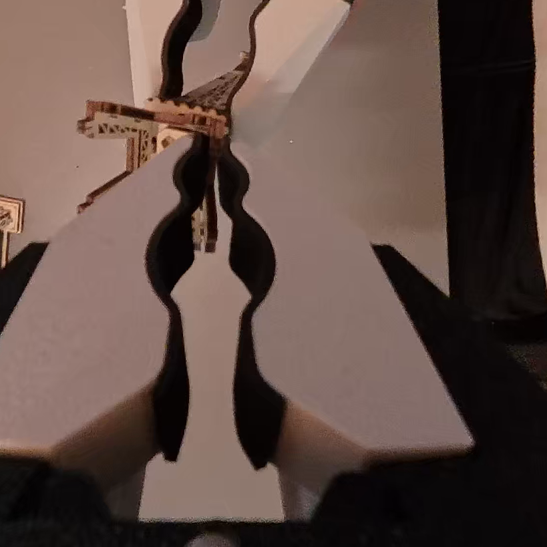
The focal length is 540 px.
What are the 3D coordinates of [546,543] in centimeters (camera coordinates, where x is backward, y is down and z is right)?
(-6.4, 2.7, 2.7)

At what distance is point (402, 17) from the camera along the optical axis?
330mm

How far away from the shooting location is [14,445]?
0.064 meters

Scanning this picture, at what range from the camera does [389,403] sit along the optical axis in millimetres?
75

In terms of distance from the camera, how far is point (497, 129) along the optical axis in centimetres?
40.3

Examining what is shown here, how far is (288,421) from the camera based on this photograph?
0.239 ft

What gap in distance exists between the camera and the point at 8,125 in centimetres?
36.0

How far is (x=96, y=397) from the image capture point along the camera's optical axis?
0.231 feet

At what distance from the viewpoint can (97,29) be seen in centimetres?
33.5

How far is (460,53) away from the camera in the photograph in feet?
1.269
